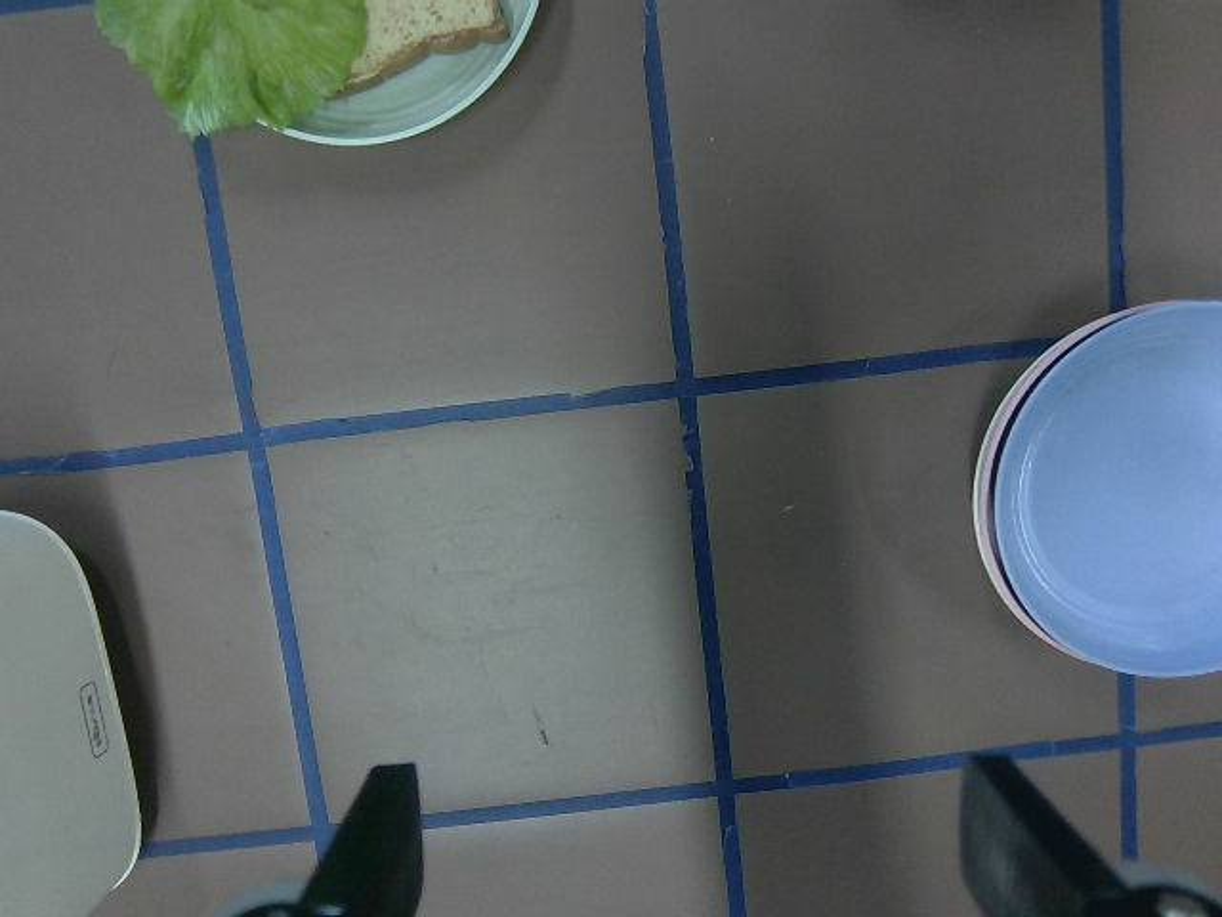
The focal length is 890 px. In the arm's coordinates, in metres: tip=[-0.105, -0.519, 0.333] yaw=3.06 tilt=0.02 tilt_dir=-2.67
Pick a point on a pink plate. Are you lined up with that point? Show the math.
Pink plate: pixel (984, 505)
Where the gripper would land: (630, 502)
Gap right in the image ≈ 0.191 m
Gap up in the image ≈ -0.001 m
Image right, in the arm's axes = (cos(yaw), sin(yaw)) = (cos(3.06), sin(3.06)) = (-0.997, 0.082)
Image up, in the arm's axes = (-sin(yaw), cos(yaw)) = (-0.082, -0.997)
Move = gap right × image right + gap up × image up = 0.191 × (-0.997, 0.082) + (-0.001) × (-0.082, -0.997) = (-0.190, 0.017) m
New position = tip + move = (-0.105, -0.519) + (-0.190, 0.017) = (-0.295, -0.502) m
Length of the move = √((-0.190)² + 0.017²) = 0.191 m
Lined up (within 0.02 m)? 0.191 ≥ 0.02, so no
